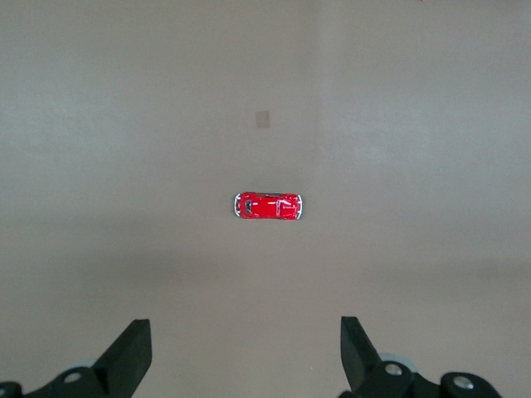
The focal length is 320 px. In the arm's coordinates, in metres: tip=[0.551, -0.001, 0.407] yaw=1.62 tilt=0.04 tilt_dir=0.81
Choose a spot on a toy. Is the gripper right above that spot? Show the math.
Toy: pixel (267, 206)
Spot straight below the gripper: (256, 212)
Gap right in the image ≈ 0.020 m
Gap up in the image ≈ 0.012 m
Image right, in the arm's axes = (cos(yaw), sin(yaw)) = (cos(1.62), sin(1.62)) = (-0.049, 0.999)
Image up, in the arm's axes = (-sin(yaw), cos(yaw)) = (-0.999, -0.049)
Move = gap right × image right + gap up × image up = 0.020 × (-0.049, 0.999) + 0.012 × (-0.999, -0.049) = (-0.013, 0.019) m
Goal = tip + move = (0.551, -0.001) + (-0.013, 0.019) = (0.538, 0.018) m
Distance to move = √((-0.013)² + 0.019²) = 0.023 m
Lined up (within 0.02 m)? 0.023 ≥ 0.02, so no
